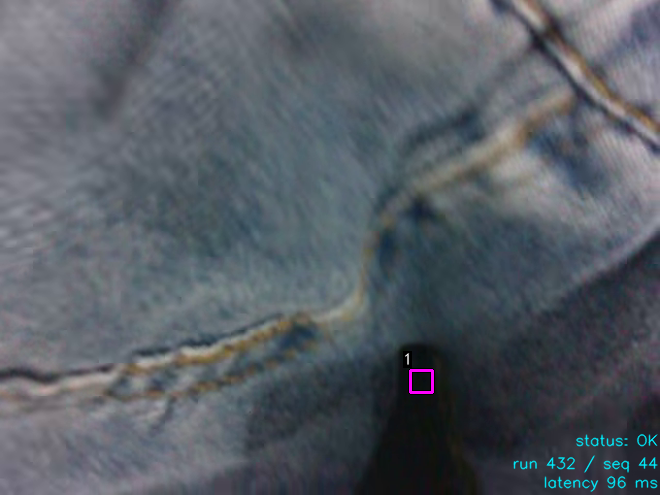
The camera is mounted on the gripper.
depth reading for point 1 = 4.3 inches
